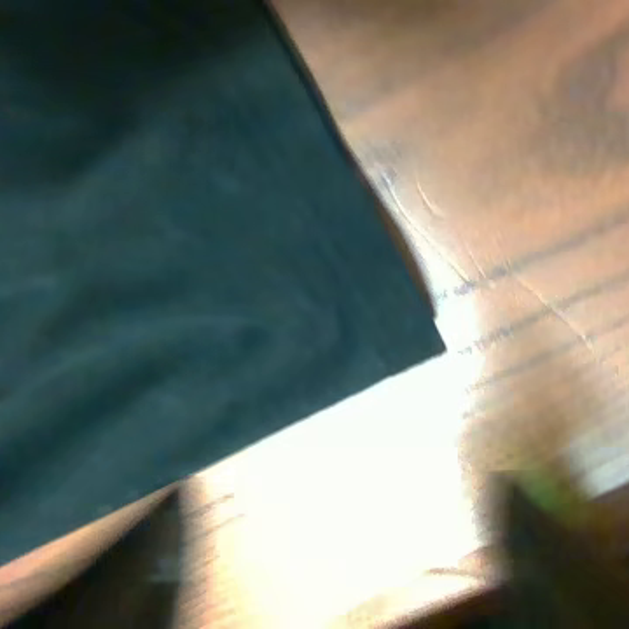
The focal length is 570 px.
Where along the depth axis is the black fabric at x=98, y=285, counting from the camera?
around 17.8 centimeters
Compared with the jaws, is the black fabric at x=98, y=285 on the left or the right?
left
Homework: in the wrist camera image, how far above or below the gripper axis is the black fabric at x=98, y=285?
up by 0.5 centimeters
